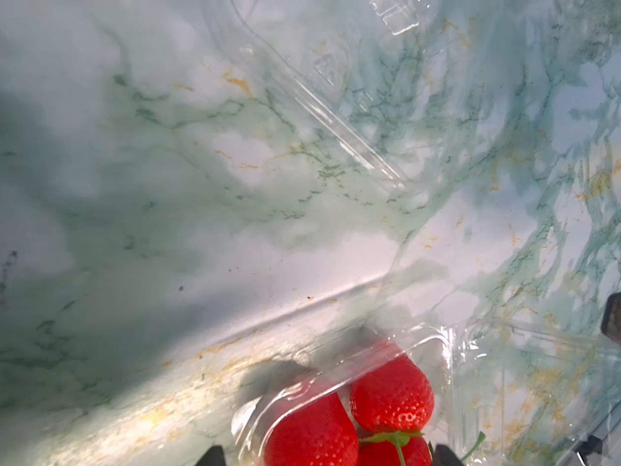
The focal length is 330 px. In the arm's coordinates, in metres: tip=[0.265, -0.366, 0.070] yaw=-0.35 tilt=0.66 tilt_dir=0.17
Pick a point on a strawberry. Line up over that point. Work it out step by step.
Strawberry: pixel (311, 448)
Going straight down, the gripper lands at: (250, 386)
Gap right in the picture ≈ 0.017 m
Gap up in the picture ≈ -0.020 m
Picture right, in the arm's axes = (cos(yaw), sin(yaw)) = (cos(-0.35), sin(-0.35)) = (0.939, -0.343)
Picture up, in the arm's axes = (-sin(yaw), cos(yaw)) = (0.343, 0.939)
Move = gap right · picture right + gap up · picture up = 0.017 · (0.939, -0.343) + (-0.020) · (0.343, 0.939) = (0.009, -0.025) m
Target = tip + move = (0.265, -0.366) + (0.009, -0.025) = (0.274, -0.391) m
Length of the move = √(0.009² + (-0.025)²) = 0.027 m
Lined up already (within 0.02 m)? 0.027 ≥ 0.02, so no
